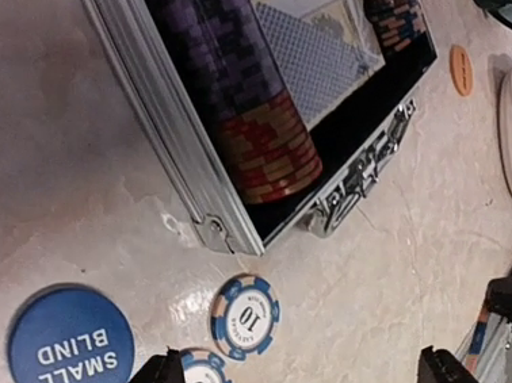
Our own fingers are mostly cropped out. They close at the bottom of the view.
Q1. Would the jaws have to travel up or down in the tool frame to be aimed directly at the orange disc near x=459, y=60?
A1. down

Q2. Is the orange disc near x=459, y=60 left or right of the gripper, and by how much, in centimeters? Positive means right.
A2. 15.6

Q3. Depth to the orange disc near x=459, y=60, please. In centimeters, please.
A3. 42.6

